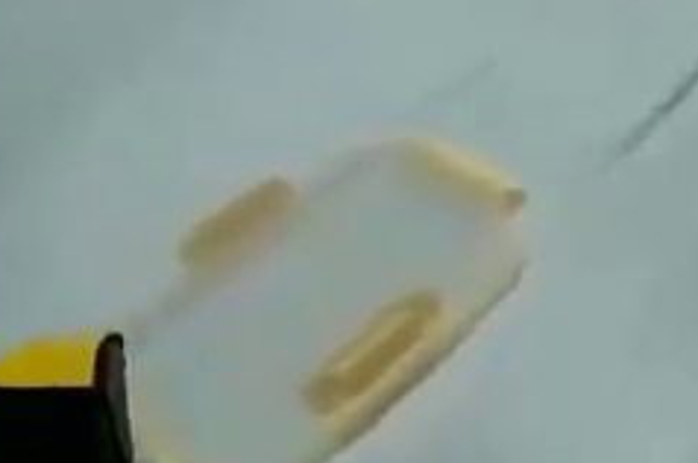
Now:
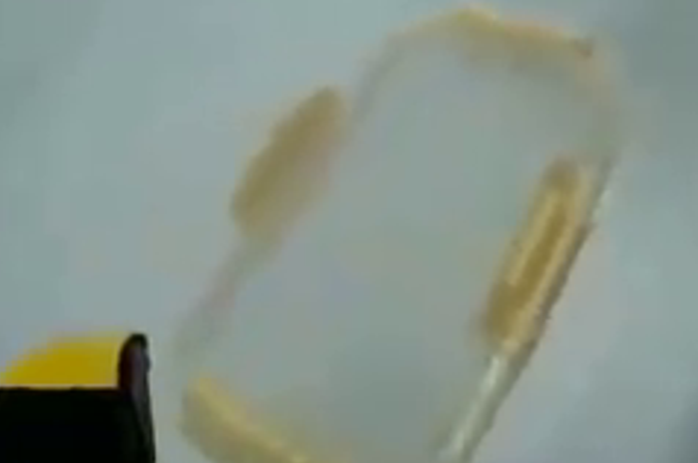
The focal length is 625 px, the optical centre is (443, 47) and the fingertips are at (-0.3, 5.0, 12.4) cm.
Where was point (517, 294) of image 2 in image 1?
[345, 384]
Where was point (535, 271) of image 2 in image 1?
[370, 369]
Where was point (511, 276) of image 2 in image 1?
[338, 368]
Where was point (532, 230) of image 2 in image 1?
[372, 337]
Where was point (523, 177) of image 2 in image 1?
[388, 294]
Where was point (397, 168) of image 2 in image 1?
[319, 258]
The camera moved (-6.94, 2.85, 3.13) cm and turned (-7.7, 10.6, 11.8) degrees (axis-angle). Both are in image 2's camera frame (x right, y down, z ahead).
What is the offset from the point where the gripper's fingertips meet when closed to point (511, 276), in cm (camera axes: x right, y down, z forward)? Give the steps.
Match in image 1: (338, 368)
Lens distortion: noticeable, but triangulation still works here
Corrected for the turn = (338, 368) rotated by (7.7, -10.6, -11.8) degrees = (284, 304)
Parallax in x = 284 - 511 = -227 px
Pixels from centre = 284 - 443 = -159 px
Depth = (focal length * move right - pixels from centre * move ahead) / parallax = (625 * (-6.94) - (-159) * 3.13) / (-227) = (-4337.5 - (-497.67)) / (-227) = -3839.83 / (-227) = 16.9 cm
Right of the camera ≈ 1.9 cm
Down from the camera ≈ 6.6 cm
Offset = (right, down, depth) - fingertips = (1.9, 6.6, 16.9) - (-0.3, 5.0, 12.4) = (2.2, 1.6, 4.5) cm
Between the fingers? no
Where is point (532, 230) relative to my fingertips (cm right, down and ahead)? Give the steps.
Match in image 1: (372, 337)
Lens distortion: noticeable, but triangulation still works here
Corrected for the turn = (372, 337) rotated by (7.7, -10.6, -11.8) degrees = (311, 267)
Parallax in x = 311 - 532 = -221 px
Pixels from centre = 311 - 443 = -132 px
Depth = (focal length * move right - pixels from centre * move ahead) / parallax = (625 * (-6.94) - (-132) * 3.13) / (-221) = (-4337.5 - (-413.16)) / (-221) = -3924.34 / (-221) = 17.8 cm
Right of the camera ≈ 2.6 cm
Down from the camera ≈ 5.4 cm
Offset = (right, down, depth) - fingertips = (2.6, 5.4, 17.8) - (-0.3, 5.0, 12.4) = (2.9, 0.4, 5.4) cm
Between the fingers? no
